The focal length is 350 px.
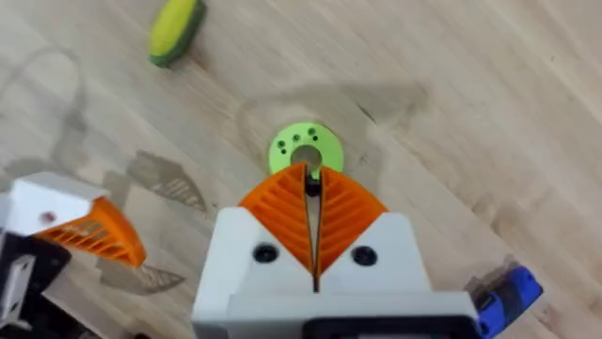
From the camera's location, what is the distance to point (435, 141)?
417 millimetres

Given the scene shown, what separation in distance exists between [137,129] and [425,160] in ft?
1.126

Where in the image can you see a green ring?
(306, 151)

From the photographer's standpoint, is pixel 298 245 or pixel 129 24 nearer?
pixel 298 245

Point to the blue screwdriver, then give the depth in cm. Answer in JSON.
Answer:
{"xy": [508, 287], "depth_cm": 42.5}

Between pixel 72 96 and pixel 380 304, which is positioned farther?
pixel 72 96

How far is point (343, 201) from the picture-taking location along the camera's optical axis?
17.6cm

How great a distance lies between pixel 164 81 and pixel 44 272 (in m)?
0.273

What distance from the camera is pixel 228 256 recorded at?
0.143 m

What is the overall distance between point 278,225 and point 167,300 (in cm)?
35.2

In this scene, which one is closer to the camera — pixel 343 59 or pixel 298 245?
pixel 298 245

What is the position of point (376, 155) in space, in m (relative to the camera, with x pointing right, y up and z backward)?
(0.085, 0.010, -0.418)

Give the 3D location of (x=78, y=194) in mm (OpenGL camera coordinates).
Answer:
(-166, -22, -254)

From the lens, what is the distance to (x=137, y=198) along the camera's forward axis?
416 mm

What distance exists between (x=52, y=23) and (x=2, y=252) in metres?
0.254

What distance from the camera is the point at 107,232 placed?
26.3 cm

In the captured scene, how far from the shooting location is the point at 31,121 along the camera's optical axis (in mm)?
402

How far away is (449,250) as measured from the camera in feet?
1.451

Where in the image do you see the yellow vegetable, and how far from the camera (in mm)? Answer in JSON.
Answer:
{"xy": [177, 28], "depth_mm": 364}

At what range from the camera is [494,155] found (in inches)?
16.64
